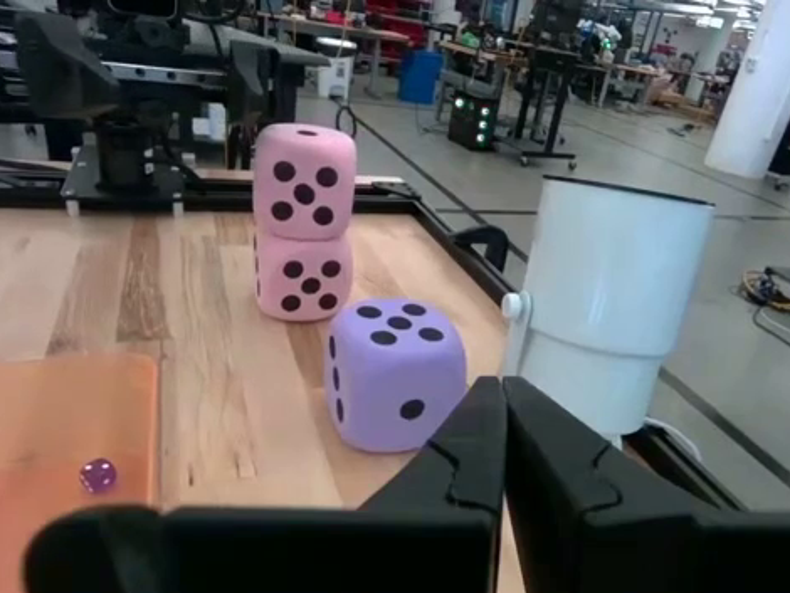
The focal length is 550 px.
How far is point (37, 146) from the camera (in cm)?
82.4
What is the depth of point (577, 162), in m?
4.527
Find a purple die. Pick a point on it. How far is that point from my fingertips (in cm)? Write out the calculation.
Where the fingertips would meet: pixel (502, 396), depth ~ 10.9 cm
Purple die: pixel (394, 351), depth ~ 33.9 cm
Ahead = object depth - fingertip depth = 33.9 - 10.9 = 23.0 cm
Right of the fingertips ~ -4.5 cm
Down from the fingertips ~ 1.1 cm
Distance = sqrt(ahead**2 + right**2 + down**2) = sqrt(23.0**2 + (-4.5)**2 + 1.1**2) = 23.5 cm
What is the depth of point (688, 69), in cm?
531.1
